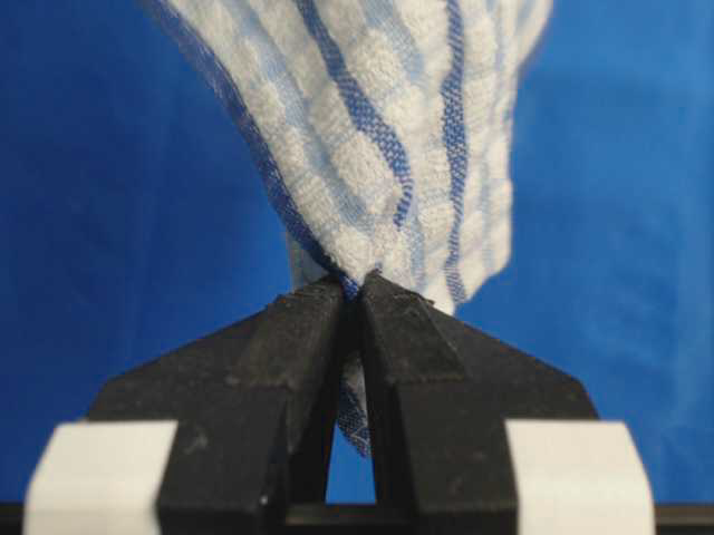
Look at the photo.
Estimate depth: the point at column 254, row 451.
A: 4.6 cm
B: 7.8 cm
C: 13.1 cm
B
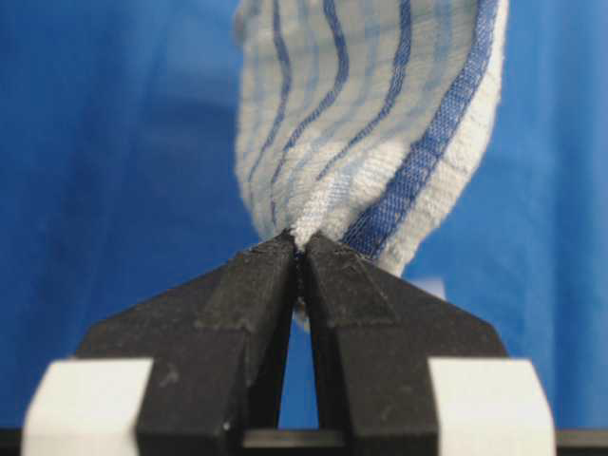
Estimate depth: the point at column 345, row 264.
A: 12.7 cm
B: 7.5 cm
A
